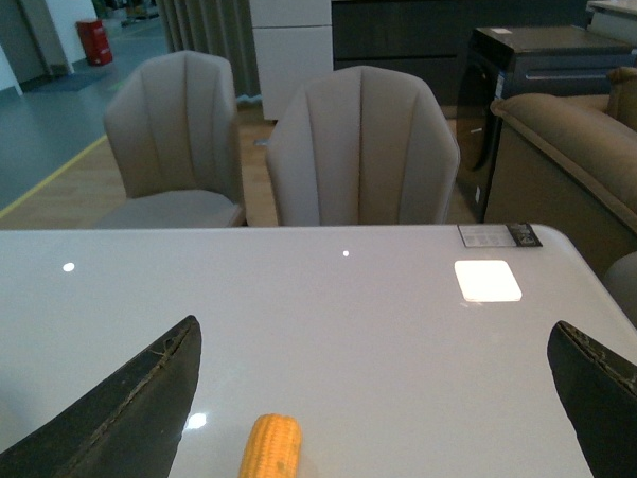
- wrist view, how much up or down to line the jaws with the corn, in inches?
- Down 10.8 in.
- Left/right offset of the corn with respect to the end effector, in inches?
- Left 2.7 in.
- Give the depth of the corn relative to the camera. (in inches)
- Roughly 14.4 in.
